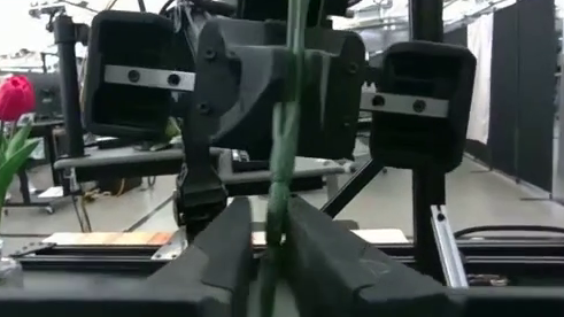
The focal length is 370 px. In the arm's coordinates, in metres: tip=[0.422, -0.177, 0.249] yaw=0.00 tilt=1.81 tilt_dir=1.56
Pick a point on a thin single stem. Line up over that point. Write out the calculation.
Thin single stem: pixel (279, 185)
Going straight down, the gripper lands at: (268, 211)
Error right in the image ≈ 0.002 m
Error up in the image ≈ -0.007 m (as if seen from straight overhead; perspective puts the point's pixel above the landing spot)
Image right, in the arm's axes = (cos(yaw), sin(yaw)) = (cos(0.00), sin(0.00)) = (1.000, 0.000)
Image up, in the arm's axes = (-sin(yaw), cos(yaw)) = (0.000, 1.000)
Move = error right · image right + error up · image up = 0.002 · (1.000, 0.000) + (-0.007) · (0.000, 1.000) = (0.002, -0.007) m
Target = tip + move = (0.422, -0.177) + (0.002, -0.007) = (0.424, -0.184) m
Distance to move = √(0.002² + (-0.007)²) = 0.007 m
Lined up before the move (within 0.02 m)? 0.007 < 0.02, so yes
